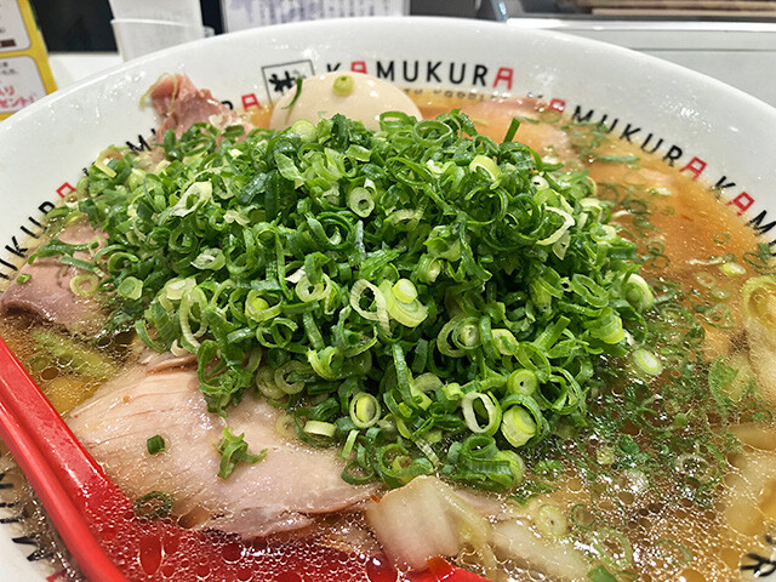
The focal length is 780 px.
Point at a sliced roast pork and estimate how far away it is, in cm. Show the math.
Position in the image: (199, 457)
Endpoints: (80, 406), (352, 506)
Size in pixels = sqrt((352 - 80)^2 + (506 - 406)^2) = 290 px
True size ≈ 6.0 cm
Depth = focal length * true size / size in pixels = 780 * 6.0 / 290 = 16.1 cm
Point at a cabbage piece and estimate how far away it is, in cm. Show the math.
Position in the image: (428, 524)
Endpoints: (366, 509), (489, 538)
Size in pixels = sqrt((489 - 366)^2 + (538 - 509)^2) = 126 px
True size ≈ 2.4 cm
Depth = focal length * true size / size in pixels = 780 * 2.4 / 126 = 14.9 cm
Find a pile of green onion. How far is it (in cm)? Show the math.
Position in the image: (374, 286)
Endpoints: (58, 214), (640, 340)
Size in pixels = sqrt((640 - 58)^2 + (340 - 214)^2) = 595 px
True size ≈ 12.8 cm
Depth = focal length * true size / size in pixels = 780 * 12.8 / 595 = 16.8 cm
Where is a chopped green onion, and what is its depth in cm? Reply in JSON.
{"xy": [234, 452], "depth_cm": 15.7}
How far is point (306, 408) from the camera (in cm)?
16.4
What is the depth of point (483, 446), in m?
0.158
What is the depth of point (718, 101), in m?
0.233
